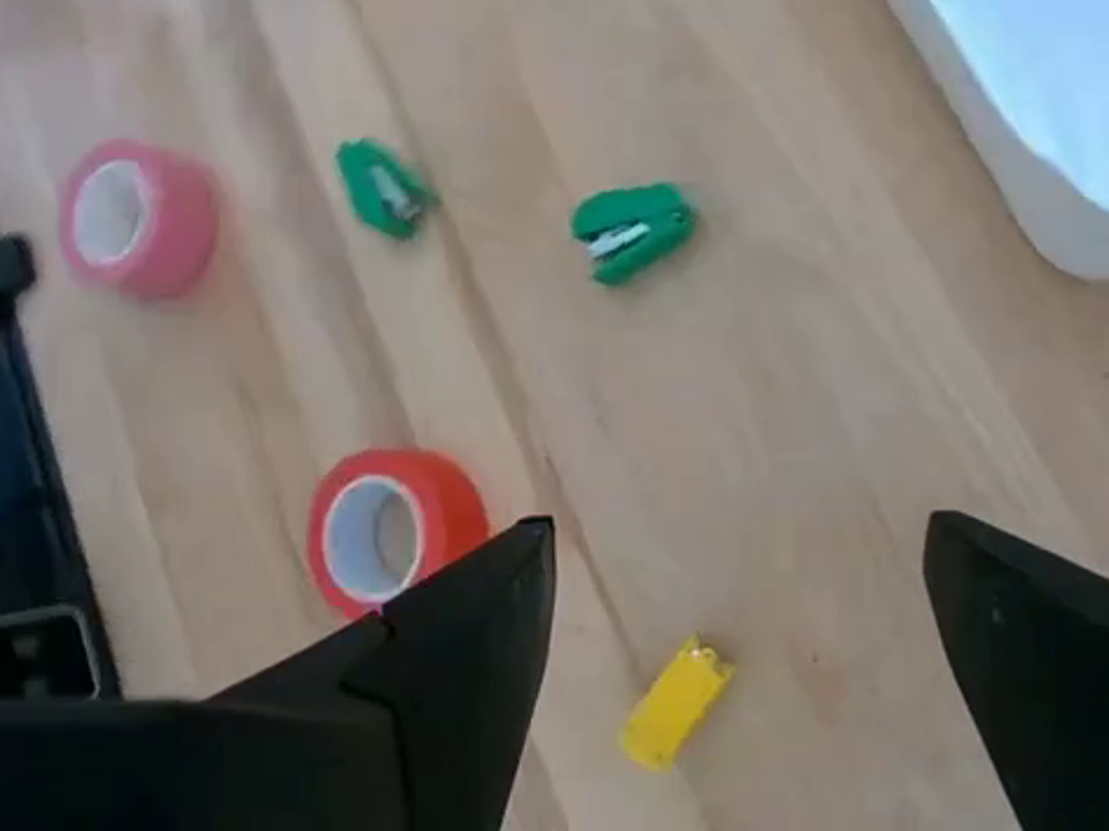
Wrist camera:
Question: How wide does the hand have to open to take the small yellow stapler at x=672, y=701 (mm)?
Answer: 17 mm.

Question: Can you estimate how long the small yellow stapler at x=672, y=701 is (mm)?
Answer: 40 mm.

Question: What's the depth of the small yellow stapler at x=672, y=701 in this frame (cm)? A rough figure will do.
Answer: 23 cm.

